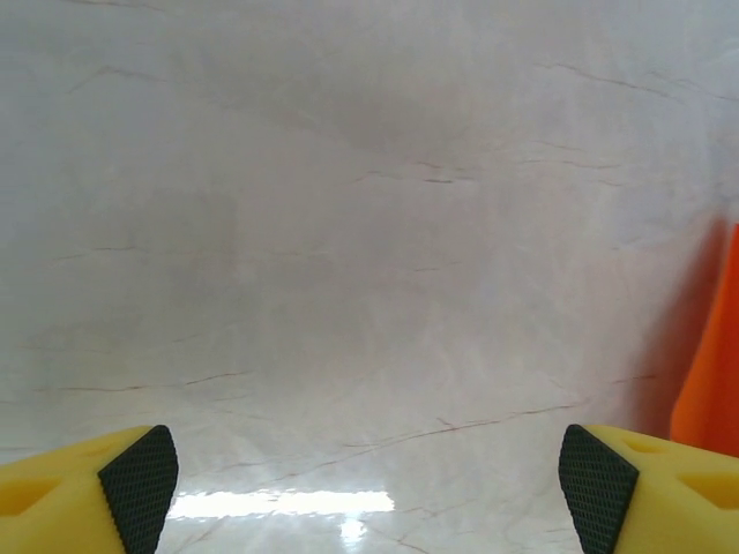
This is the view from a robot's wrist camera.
### Give me the direct distance from the orange paper near (716, 381) to pixel (356, 257). (in mm)
163

### How far away from the viewer does the orange paper near (716, 381) sit (mm)?
183

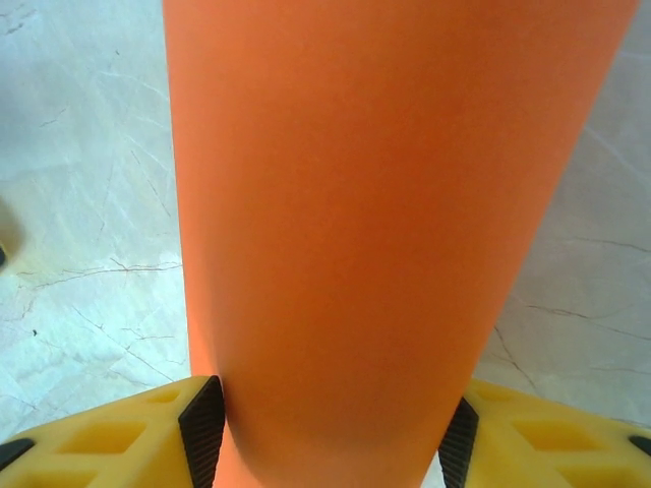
### Give me the direct distance from pixel (81, 280) to the paper near (387, 203). (in mm)
139

### How far away from the viewer does the paper near (387, 203) sit (mm)?
66

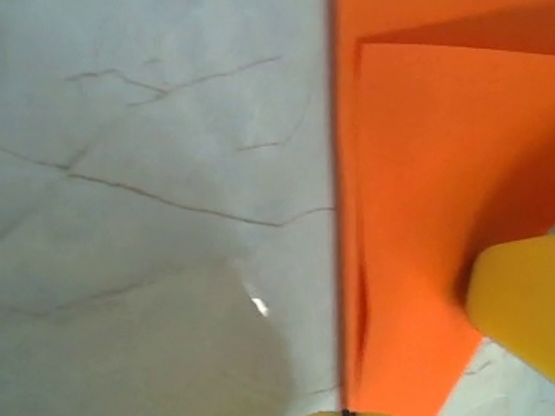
### Give me the direct distance from the paper near (522, 6) to pixel (154, 308). (in mm)
81

### How far away from the viewer does the paper near (522, 6) sit (mm)?
104

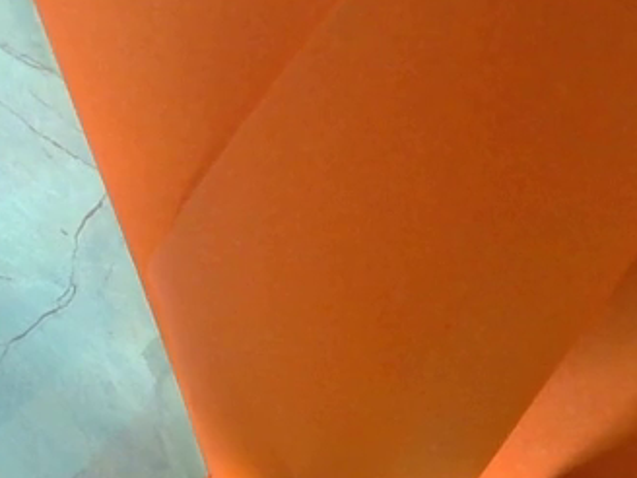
### Give me the direct distance from pixel (437, 280) to the paper near (465, 162). (in mm)
13

### How far away from the viewer does the paper near (465, 162) sit (mm)?
63

